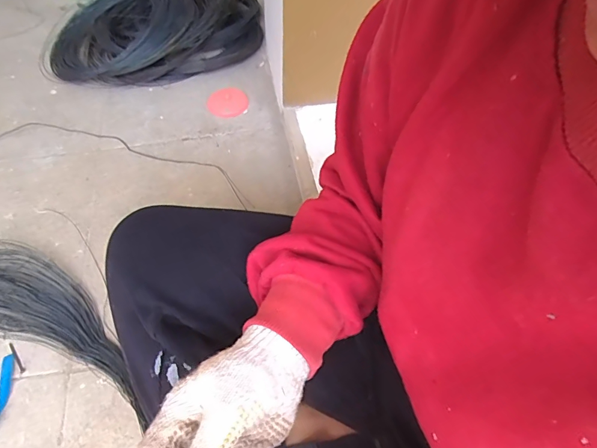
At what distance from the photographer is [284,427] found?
30.1 centimetres

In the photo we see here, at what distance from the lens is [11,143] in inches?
26.15

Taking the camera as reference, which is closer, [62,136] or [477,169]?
[477,169]

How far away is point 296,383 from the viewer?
0.303 metres

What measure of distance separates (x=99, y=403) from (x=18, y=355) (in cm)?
13.0

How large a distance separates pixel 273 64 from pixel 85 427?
0.718m

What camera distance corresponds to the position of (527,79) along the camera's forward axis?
18.6 cm

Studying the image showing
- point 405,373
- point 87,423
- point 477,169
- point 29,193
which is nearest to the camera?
point 477,169

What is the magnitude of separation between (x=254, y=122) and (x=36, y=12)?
0.587 metres

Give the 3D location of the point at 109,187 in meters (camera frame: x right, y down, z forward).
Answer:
(-0.314, -0.060, 0.643)

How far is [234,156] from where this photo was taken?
2.307ft

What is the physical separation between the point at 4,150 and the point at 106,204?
23.2cm

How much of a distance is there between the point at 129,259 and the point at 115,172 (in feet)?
1.150

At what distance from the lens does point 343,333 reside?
0.348 m

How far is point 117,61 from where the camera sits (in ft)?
2.389

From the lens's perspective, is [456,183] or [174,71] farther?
[174,71]

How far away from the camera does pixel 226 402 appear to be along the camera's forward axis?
0.258m

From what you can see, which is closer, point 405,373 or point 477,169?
point 477,169

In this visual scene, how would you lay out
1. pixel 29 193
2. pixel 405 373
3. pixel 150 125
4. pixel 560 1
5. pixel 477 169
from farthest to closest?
1. pixel 150 125
2. pixel 29 193
3. pixel 405 373
4. pixel 477 169
5. pixel 560 1

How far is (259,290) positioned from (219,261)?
0.048m

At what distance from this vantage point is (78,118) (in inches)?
27.82

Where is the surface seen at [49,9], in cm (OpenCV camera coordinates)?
(-56.8, -48.8, 85.6)

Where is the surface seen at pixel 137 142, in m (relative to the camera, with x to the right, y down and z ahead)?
(-0.292, -0.148, 0.703)
